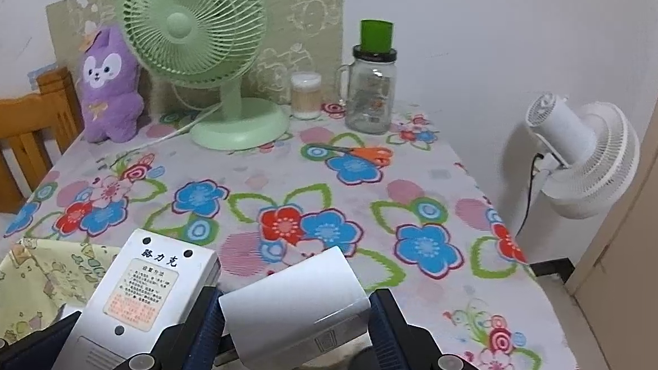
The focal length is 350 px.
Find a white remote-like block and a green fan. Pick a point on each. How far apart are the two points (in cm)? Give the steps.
White remote-like block: pixel (299, 307), depth ≈ 10.5 cm
Green fan: pixel (209, 49), depth ≈ 39.6 cm
Difference across the image ≈ 25.7 cm
Depth difference = 39.6 − 10.5 = 29.1 cm
Straight-line distance = √(difference across the image² + depth difference²) = √(25.7² + 29.1²) = 38.8 cm
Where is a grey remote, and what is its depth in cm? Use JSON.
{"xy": [142, 290], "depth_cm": 13.0}
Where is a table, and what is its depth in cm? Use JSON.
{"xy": [412, 184], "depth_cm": 45.7}
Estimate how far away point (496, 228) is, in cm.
38.6
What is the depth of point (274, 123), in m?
0.563
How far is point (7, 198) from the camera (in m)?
0.719
